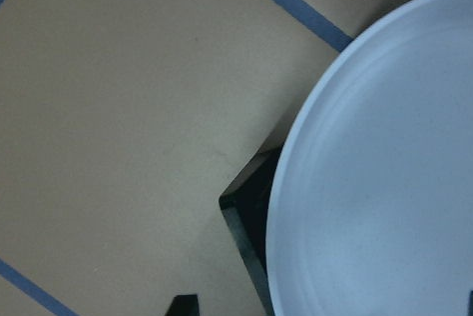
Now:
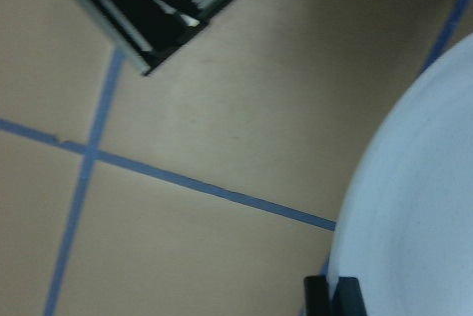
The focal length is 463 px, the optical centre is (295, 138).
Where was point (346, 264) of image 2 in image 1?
moved
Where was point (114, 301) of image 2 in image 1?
out of view
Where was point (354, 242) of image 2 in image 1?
moved
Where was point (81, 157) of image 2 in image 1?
out of view
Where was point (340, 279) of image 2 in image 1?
on the gripper
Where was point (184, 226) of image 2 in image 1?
out of view
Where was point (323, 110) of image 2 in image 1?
out of view
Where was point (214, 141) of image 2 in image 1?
out of view
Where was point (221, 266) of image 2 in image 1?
out of view
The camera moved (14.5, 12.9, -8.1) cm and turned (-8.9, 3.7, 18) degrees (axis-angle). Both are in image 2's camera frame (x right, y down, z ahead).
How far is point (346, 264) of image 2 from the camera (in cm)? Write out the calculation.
Same point in image 1: it moved, so can't triangulate
Depth ≈ 18.5 cm
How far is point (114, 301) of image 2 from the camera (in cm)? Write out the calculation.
Same point in image 1: out of view, so can't triangulate
Depth ≈ 45.4 cm
